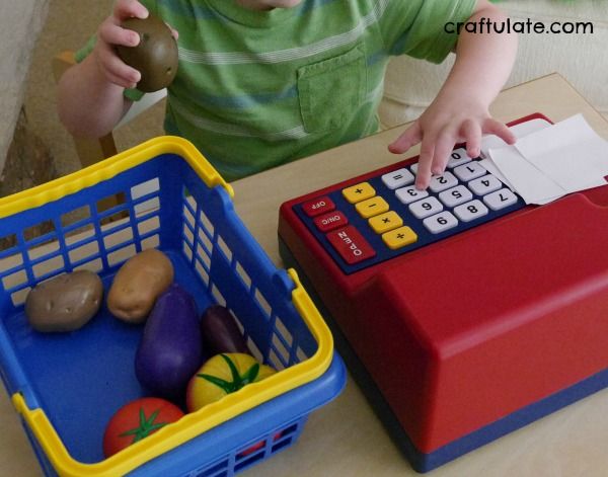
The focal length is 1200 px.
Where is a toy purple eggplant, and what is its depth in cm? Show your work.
Pixel: (169, 344)
Edges: (161, 395), (179, 287)
Size in the image = sqrt((179 - 161)^2 + (395 - 287)^2) = 109 px
Real size: about 9.2 cm
Depth = focal length * real size / size in the image = 1200 * 9.2 / 109 = 101.3 cm
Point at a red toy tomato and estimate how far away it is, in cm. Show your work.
Pixel: (138, 422)
Edges: (103, 442), (173, 404)
Size in the image = sqrt((173 - 103)^2 + (442 - 404)^2) = 80 px
Real size: about 6.3 cm
Depth = focal length * real size / size in the image = 1200 * 6.3 / 80 = 94.5 cm
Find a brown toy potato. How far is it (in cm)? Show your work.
Pixel: (151, 53)
Edges: (144, 18), (158, 89)
Size in the image = sqrt((158 - 144)^2 + (89 - 18)^2) = 72 px
Real size: about 6.6 cm
Depth = focal length * real size / size in the image = 1200 * 6.6 / 72 = 110.0 cm
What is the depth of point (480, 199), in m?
1.093
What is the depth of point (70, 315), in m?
1.051
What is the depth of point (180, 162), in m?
1.087
